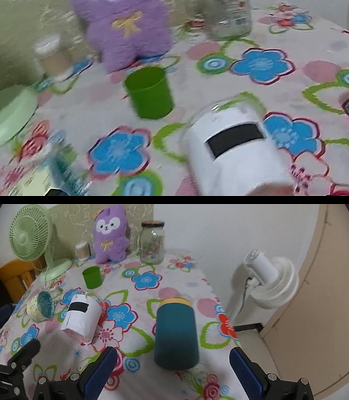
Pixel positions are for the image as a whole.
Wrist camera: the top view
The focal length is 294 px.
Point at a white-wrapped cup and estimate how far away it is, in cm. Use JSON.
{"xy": [236, 157], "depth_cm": 19.3}
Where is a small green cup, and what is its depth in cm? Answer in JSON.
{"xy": [149, 91], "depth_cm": 32.2}
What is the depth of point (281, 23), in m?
0.481
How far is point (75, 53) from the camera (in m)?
0.522
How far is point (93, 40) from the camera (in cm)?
44.4
